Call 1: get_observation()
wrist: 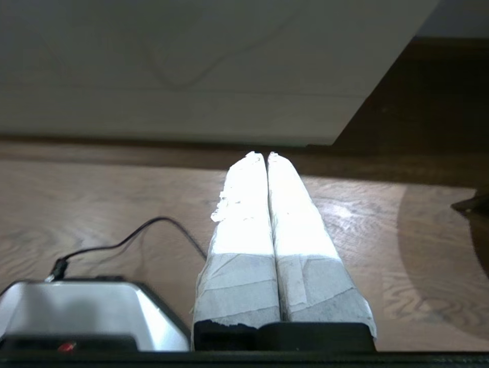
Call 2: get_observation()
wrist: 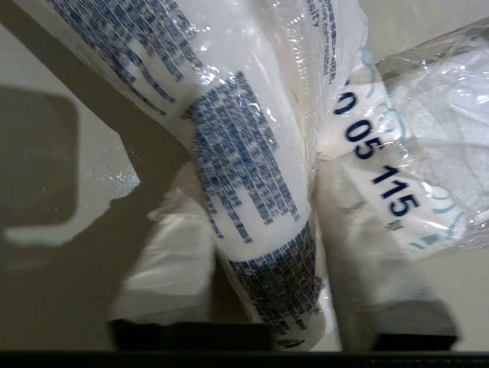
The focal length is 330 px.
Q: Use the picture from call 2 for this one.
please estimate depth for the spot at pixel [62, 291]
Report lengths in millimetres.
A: The depth at the spot at pixel [62, 291] is 270 millimeters.
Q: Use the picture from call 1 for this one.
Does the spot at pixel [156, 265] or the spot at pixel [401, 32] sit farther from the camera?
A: Comparing the spot at pixel [156, 265] with the spot at pixel [401, 32], the object at greater depth is the spot at pixel [156, 265].
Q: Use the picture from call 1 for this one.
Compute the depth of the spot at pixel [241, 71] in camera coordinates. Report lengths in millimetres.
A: The depth of the spot at pixel [241, 71] is 536 millimeters.
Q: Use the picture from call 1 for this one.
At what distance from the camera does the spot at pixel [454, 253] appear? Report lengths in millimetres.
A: The estimated depth of the spot at pixel [454, 253] from the camera is 868 millimeters.
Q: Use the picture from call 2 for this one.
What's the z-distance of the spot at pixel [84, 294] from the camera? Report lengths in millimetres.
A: The distance between the lens and the spot at pixel [84, 294] is 276 millimeters.
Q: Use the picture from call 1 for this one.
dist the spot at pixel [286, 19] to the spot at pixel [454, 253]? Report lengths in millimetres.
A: The real-world distance between the spot at pixel [286, 19] and the spot at pixel [454, 253] is approximately 783 millimeters.
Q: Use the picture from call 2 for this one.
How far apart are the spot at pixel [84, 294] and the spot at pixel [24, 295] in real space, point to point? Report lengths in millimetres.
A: Taking depth into account, the spot at pixel [84, 294] and the spot at pixel [24, 295] are 45 millimeters apart.
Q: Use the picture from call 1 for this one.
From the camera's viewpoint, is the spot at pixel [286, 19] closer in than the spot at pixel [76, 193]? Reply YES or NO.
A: YES
